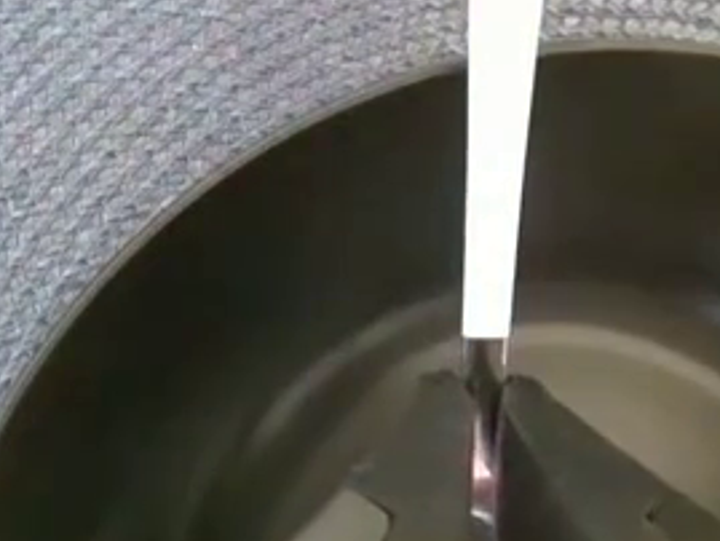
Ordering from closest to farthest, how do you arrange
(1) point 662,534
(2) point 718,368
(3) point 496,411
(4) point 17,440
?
(1) point 662,534 < (3) point 496,411 < (4) point 17,440 < (2) point 718,368

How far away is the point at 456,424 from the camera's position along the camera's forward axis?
0.289 feet

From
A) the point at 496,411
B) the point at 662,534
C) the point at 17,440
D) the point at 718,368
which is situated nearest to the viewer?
the point at 662,534

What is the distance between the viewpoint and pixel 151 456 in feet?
0.474

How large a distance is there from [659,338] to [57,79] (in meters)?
0.117

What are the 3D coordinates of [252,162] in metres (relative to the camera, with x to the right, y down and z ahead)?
(-0.017, -0.017, 0.139)

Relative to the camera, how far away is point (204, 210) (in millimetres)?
139

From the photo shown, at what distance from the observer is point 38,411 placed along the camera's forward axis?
0.130 m

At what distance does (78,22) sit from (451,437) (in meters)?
0.113

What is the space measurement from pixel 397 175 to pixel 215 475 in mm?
61

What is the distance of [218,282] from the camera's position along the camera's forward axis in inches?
5.61

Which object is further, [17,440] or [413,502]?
[17,440]

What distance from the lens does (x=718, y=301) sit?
149mm

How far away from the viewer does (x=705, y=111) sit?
0.448 feet

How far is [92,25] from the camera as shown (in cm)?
15.9

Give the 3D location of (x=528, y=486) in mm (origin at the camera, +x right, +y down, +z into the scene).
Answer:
(16, 20, 81)

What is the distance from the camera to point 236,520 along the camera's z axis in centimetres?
15.2

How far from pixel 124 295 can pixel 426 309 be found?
5.2cm

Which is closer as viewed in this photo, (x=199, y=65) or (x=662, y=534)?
(x=662, y=534)

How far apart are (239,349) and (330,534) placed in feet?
0.278

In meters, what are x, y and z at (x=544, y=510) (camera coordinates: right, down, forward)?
(0.017, 0.021, 0.076)

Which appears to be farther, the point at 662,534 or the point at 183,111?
the point at 183,111

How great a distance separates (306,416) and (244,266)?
1.17 inches
